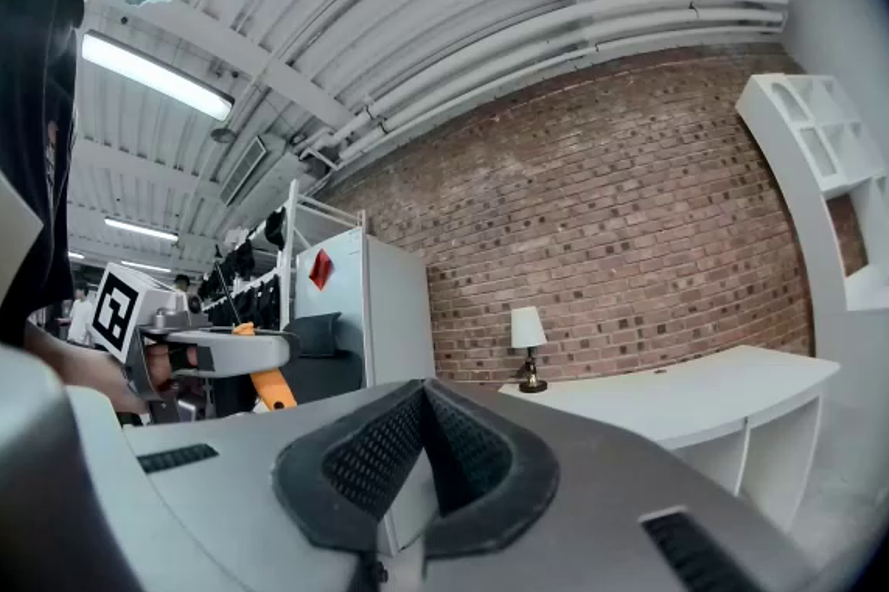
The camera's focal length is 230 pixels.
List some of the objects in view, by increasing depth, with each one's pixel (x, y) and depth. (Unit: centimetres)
- black office chair: [320, 370]; 71.7 cm
- table lamp: [527, 331]; 97.8 cm
- white cabinet: [380, 292]; 103.5 cm
- white metal rack: [308, 221]; 145.3 cm

